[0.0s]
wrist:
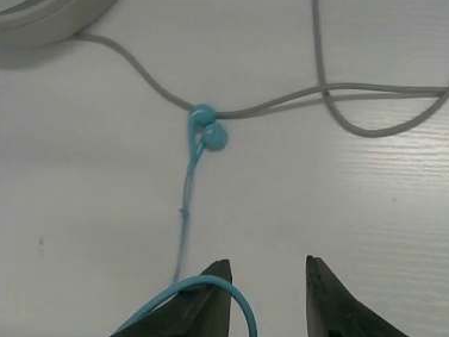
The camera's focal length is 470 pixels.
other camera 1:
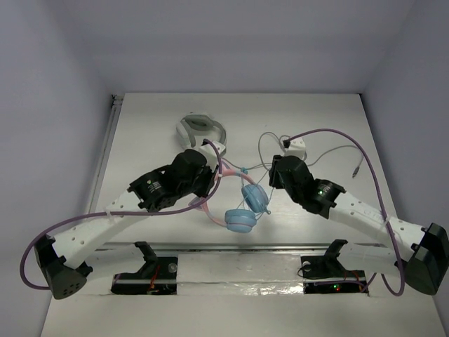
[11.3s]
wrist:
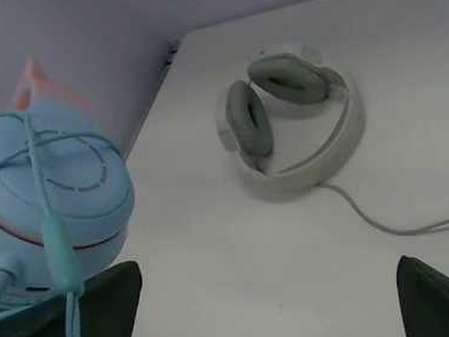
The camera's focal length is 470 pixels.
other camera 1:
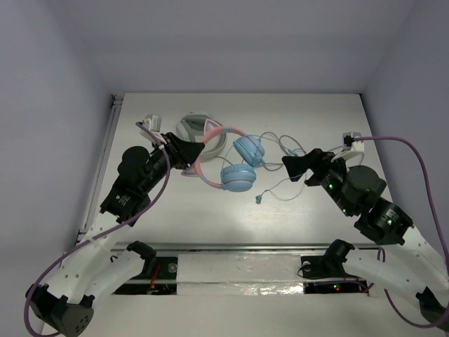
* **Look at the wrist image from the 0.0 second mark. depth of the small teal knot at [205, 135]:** 330 mm
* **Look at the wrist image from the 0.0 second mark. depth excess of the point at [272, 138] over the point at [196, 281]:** 197 mm
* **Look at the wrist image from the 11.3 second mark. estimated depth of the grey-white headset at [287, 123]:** 669 mm
